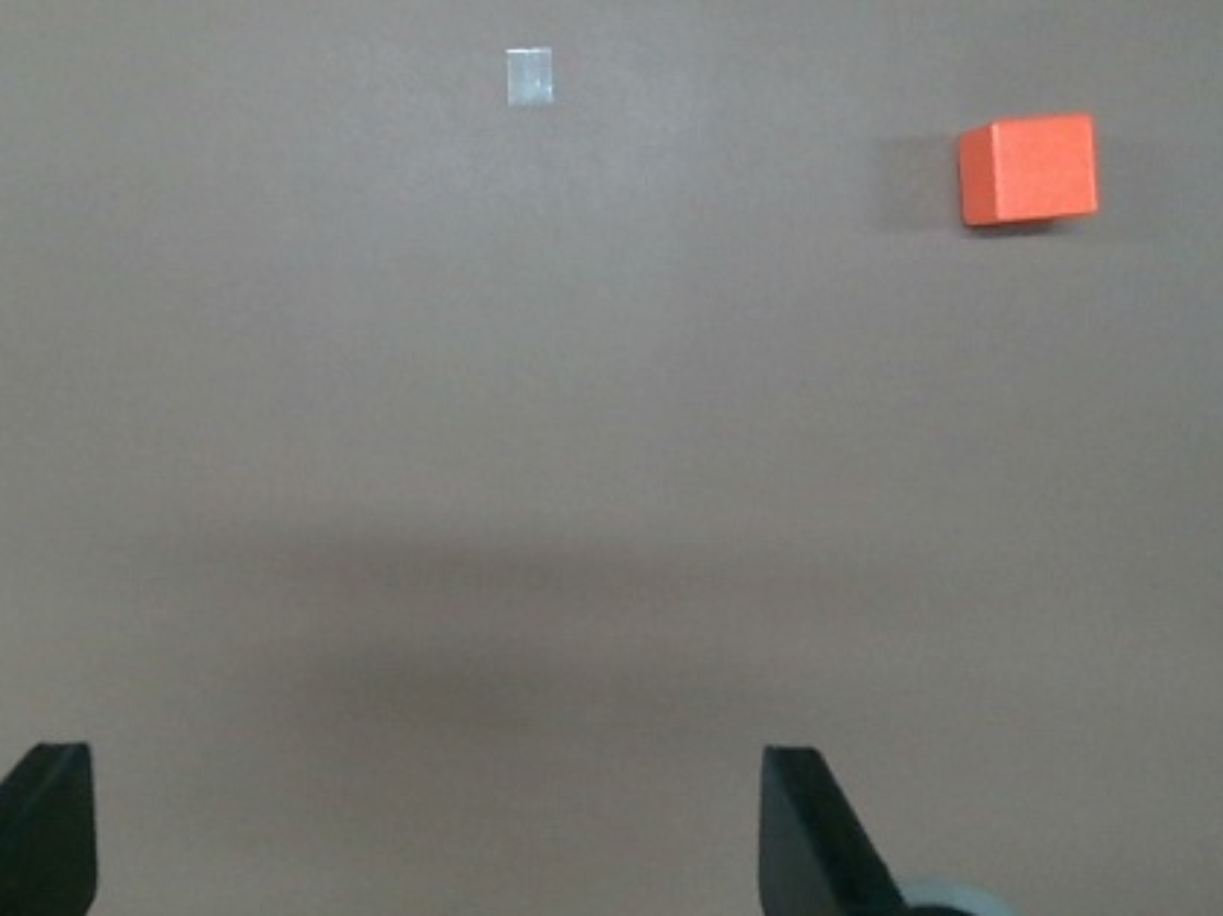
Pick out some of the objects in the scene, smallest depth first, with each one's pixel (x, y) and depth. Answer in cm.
- orange cube: [1011, 167], 54.6 cm
- small silver square: [529, 71], 60.3 cm

